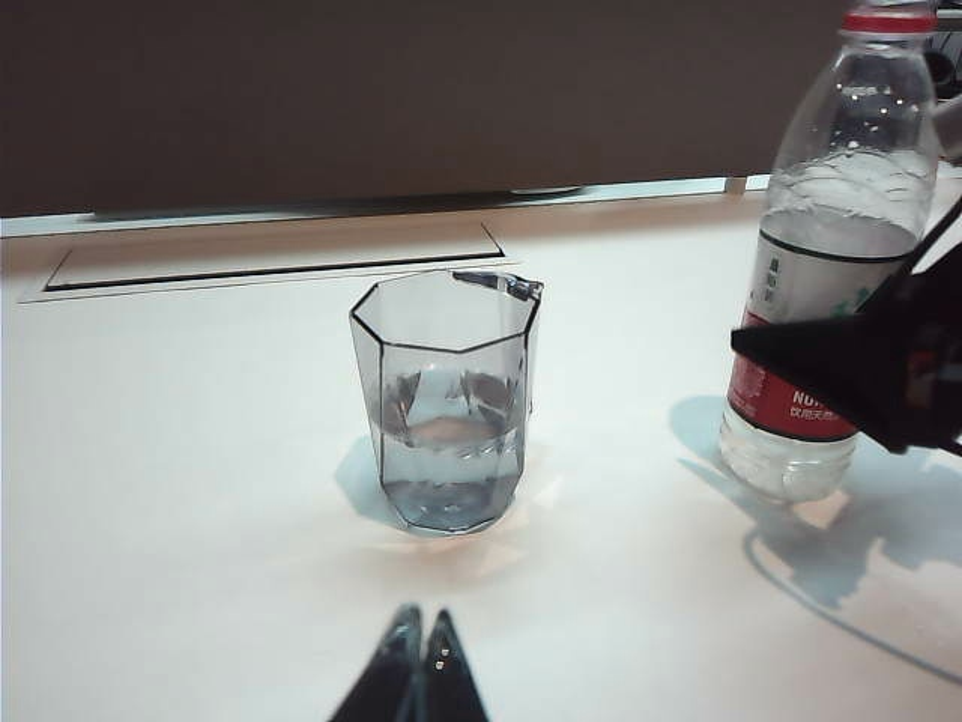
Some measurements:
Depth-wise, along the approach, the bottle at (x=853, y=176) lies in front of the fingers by 20.7 centimeters.
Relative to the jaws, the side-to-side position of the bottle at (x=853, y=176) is 14.8 centimeters right.
